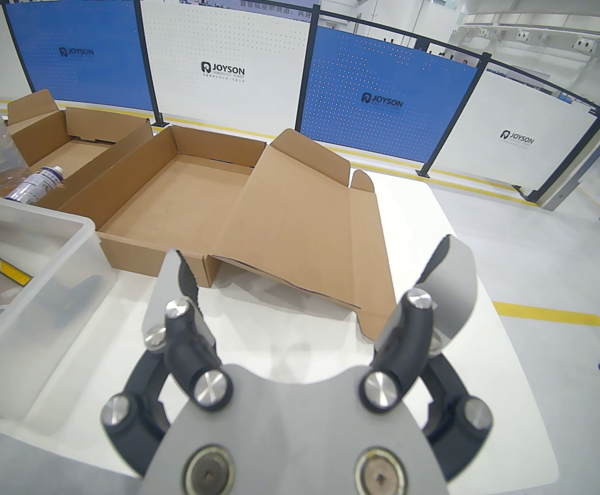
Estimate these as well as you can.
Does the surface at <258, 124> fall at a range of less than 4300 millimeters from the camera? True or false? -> true
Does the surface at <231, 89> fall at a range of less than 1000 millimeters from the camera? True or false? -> false
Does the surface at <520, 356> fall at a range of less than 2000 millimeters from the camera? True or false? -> true
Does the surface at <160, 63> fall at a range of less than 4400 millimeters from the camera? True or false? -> true
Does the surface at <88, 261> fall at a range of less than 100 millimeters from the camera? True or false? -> false
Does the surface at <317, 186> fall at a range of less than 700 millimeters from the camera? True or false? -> true
